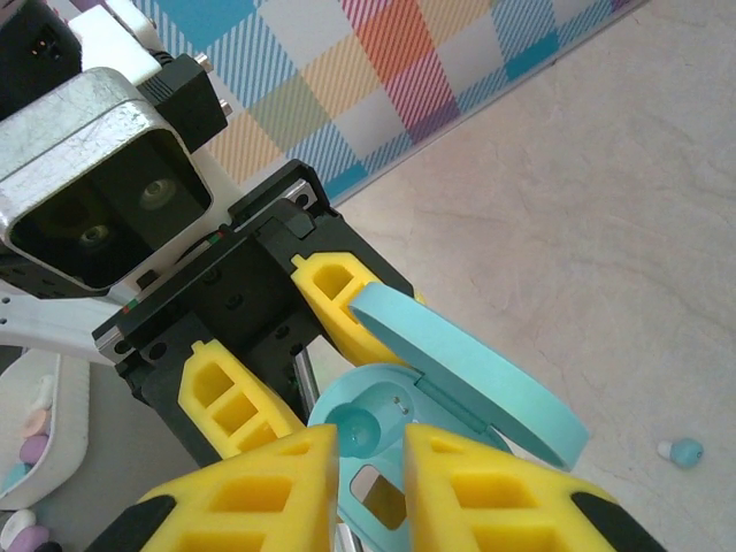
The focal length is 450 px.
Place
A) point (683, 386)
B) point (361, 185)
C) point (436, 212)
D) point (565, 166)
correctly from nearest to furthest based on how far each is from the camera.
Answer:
point (683, 386) < point (565, 166) < point (436, 212) < point (361, 185)

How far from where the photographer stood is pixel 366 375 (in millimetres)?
123

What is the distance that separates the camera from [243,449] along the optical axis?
4.74 inches

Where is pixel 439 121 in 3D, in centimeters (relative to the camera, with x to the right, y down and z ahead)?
(12.2, -24.8, 71.5)

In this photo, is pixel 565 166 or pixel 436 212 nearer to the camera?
pixel 565 166

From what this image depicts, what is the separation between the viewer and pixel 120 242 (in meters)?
0.108

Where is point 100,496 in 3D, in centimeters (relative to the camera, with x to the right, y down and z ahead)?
(-34.3, 28.6, 58.6)

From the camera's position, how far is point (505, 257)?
49.1 centimetres

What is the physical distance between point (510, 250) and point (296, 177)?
37.7 cm

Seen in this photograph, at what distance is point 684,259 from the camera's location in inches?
15.88

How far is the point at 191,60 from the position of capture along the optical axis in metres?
0.111

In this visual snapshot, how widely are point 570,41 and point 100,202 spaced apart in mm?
785

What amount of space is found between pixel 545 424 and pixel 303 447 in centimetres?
4.3

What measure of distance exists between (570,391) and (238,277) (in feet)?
1.121

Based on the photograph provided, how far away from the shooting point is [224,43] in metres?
0.539

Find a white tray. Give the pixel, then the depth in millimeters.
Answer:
(70, 431), 622 millimeters

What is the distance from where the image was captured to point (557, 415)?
80 mm

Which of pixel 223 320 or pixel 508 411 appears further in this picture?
pixel 223 320
